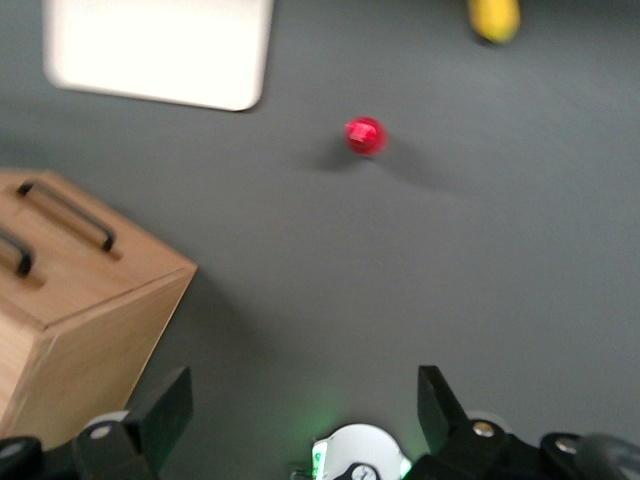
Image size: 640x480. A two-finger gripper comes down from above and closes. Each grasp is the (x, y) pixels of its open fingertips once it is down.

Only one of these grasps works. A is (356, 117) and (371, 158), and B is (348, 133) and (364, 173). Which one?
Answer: A

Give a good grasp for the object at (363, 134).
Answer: [[344, 148], [387, 126]]

